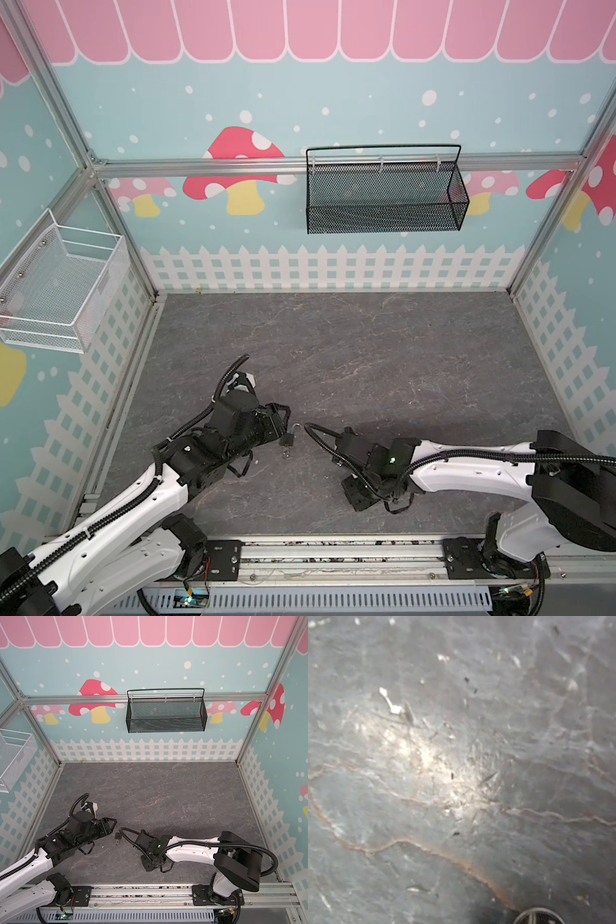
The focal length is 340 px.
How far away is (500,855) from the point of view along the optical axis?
0.313 ft

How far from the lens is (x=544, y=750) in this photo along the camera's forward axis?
0.277ft

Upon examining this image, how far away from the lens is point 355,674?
0.314 ft

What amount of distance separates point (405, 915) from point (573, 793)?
0.07m

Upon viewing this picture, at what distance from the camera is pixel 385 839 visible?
0.11 meters

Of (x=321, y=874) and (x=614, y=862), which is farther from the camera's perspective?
(x=321, y=874)

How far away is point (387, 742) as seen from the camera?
0.10m

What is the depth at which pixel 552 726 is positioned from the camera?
0.08 metres

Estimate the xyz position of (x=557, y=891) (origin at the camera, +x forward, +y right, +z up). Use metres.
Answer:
(0.092, 0.028, -0.032)

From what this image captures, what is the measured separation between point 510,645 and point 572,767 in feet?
0.10

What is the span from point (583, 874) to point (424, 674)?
2.60 inches

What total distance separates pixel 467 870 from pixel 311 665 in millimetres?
69

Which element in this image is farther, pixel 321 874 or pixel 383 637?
pixel 321 874

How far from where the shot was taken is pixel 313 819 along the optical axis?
0.11 metres

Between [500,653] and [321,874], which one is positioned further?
[321,874]

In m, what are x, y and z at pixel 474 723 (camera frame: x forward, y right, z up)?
(0.089, 0.004, 0.011)

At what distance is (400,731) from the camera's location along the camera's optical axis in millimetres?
96

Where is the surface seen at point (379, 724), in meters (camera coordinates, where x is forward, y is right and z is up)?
(0.097, -0.022, 0.012)

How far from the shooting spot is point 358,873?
112 mm

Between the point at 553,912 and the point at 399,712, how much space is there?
0.07 m

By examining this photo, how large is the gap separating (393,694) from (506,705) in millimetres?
31
